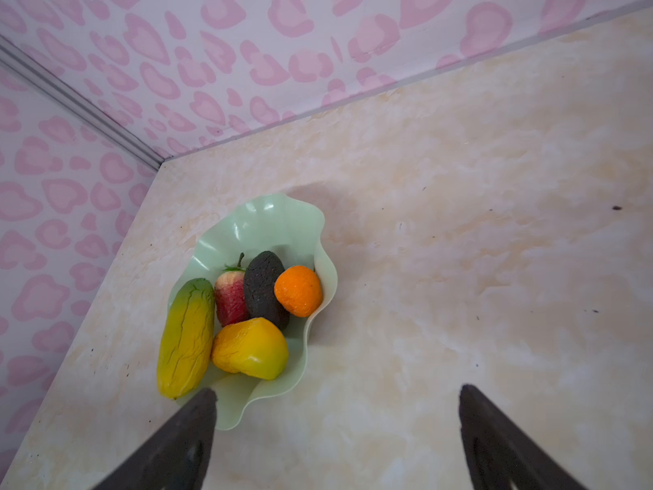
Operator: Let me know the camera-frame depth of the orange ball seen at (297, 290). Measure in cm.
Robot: 27 centimeters.
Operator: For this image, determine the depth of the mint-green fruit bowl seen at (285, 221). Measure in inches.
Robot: 13 inches.
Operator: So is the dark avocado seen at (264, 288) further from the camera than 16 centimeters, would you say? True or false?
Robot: True.
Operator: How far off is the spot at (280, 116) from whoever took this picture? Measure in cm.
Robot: 54 centimeters.
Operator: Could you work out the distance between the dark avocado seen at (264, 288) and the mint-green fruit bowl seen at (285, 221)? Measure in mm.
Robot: 80 millimeters.
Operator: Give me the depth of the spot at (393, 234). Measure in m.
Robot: 0.30 meters.
